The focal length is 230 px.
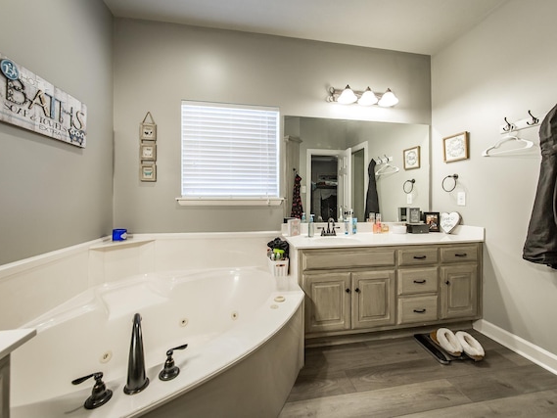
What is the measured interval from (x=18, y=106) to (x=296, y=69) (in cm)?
200

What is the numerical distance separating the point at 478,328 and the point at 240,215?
7.71 feet

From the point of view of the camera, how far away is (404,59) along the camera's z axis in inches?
95.2

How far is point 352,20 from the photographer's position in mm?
1983

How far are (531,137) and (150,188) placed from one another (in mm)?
3017

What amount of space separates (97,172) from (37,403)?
152 centimetres

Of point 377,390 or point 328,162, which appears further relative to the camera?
point 328,162

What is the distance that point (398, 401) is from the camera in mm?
1311

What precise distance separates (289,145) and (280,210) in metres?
0.65

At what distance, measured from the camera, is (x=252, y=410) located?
1038 mm

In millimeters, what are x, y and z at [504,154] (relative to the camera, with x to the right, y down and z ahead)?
(1796, -434, 1788)

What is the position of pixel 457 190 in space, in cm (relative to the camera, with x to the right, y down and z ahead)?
(174, -18, 219)

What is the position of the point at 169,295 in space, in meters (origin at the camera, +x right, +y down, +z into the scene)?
(-0.82, 0.65, 1.77)

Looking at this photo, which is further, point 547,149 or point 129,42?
point 129,42

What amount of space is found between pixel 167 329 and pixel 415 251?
6.59 ft

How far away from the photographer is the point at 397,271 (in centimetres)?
186

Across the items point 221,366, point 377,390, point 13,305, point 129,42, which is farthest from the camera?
point 129,42

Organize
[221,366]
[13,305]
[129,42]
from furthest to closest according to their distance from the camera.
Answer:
1. [129,42]
2. [13,305]
3. [221,366]

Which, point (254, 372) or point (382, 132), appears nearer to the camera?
point (254, 372)

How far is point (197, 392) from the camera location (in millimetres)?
855

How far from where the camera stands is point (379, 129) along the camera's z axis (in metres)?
2.40

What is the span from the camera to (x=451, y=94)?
226cm

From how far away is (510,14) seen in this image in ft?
5.77
